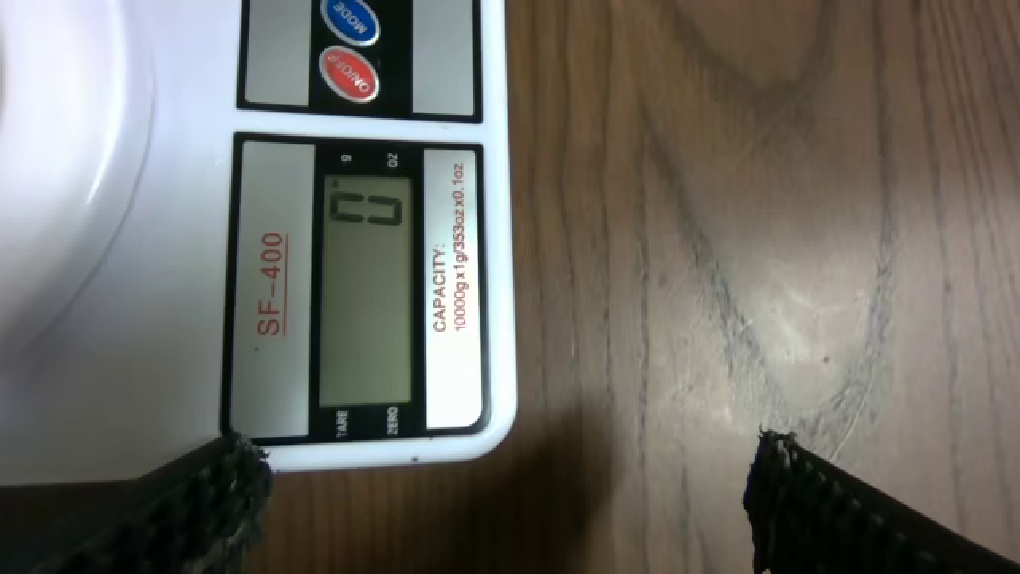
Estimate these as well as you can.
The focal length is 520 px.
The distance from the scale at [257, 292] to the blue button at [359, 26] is 6.9 cm.
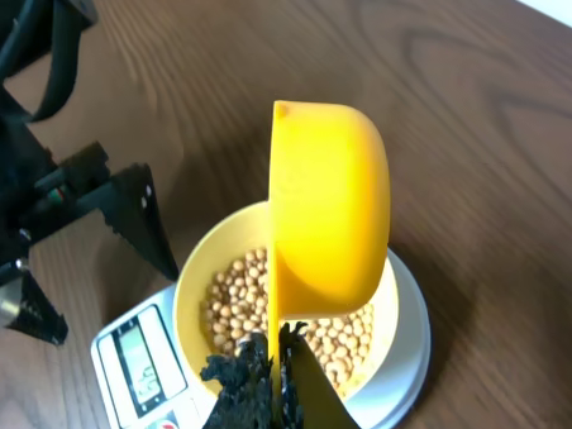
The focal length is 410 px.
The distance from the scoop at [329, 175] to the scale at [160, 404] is 22.9 cm.
